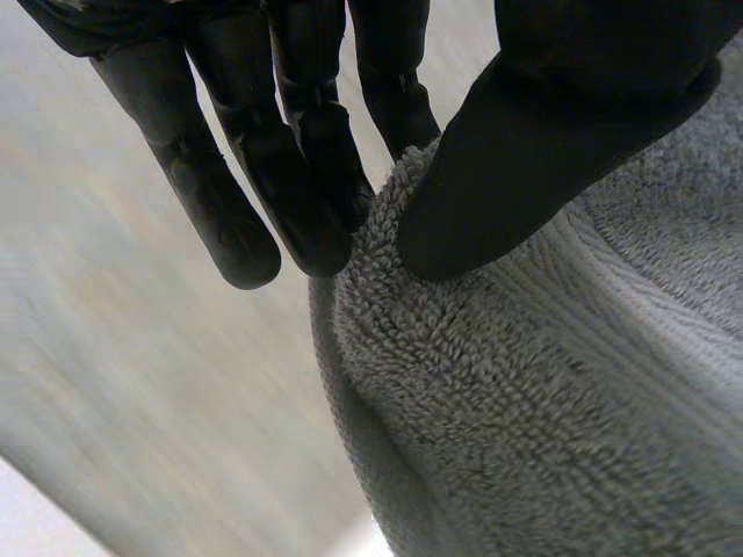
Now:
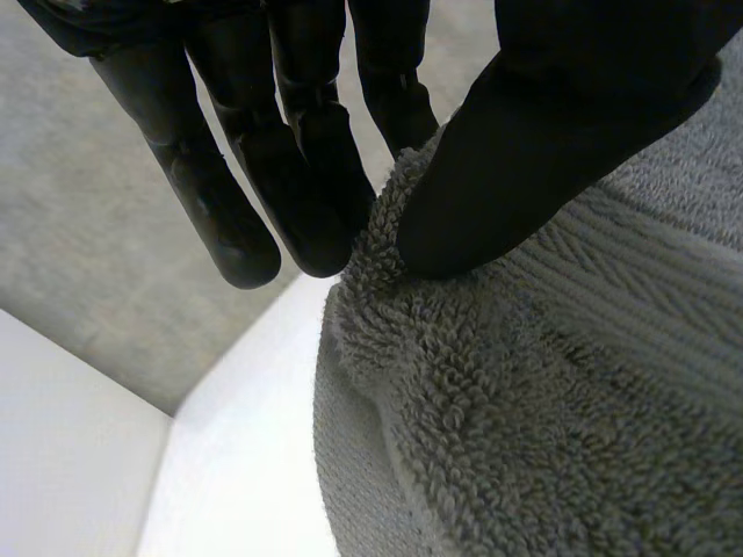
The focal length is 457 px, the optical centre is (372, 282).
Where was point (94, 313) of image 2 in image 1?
[159, 508]
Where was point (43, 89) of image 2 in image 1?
[152, 286]
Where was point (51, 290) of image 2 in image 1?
[120, 483]
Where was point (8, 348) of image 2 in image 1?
out of view
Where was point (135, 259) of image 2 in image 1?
[210, 450]
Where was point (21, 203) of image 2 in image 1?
[109, 393]
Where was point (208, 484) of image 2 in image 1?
out of view
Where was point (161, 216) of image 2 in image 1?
[243, 406]
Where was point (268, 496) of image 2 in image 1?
out of view
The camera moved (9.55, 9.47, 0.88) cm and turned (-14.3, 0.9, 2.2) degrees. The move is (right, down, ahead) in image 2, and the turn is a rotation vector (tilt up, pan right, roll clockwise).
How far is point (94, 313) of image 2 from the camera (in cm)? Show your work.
Same point in image 1: (159, 508)
Lens distortion: small
Without the rotation = (159, 508) rotated by (14.3, -0.9, -2.2) degrees = (175, 388)
Disparity in x = 175 - 94 = 81 px
Pixels from centre = 175 - 372 = -197 px
Depth = (focal length · move right - pixels from centre · move ahead) / disparity = (457 · 9.55 - (-197) · 0.88) / 81 = (4364.35 - (-173.36)) / 81 = 4537.71 / 81 = 56.0 cm
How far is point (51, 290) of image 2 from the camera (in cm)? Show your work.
Same point in image 1: (120, 483)
Lens distortion: small
Without the rotation = (120, 483) rotated by (14.3, -0.9, -2.2) degrees = (135, 368)
Disparity in x = 135 - 51 = 84 px
Pixels from centre = 135 - 372 = -237 px
Depth = (focal length · move right - pixels from centre · move ahead) / disparity = (457 · 9.55 - (-237) · 0.88) / 84 = (4364.35 - (-208.56)) / 84 = 4572.91 / 84 = 54.4 cm
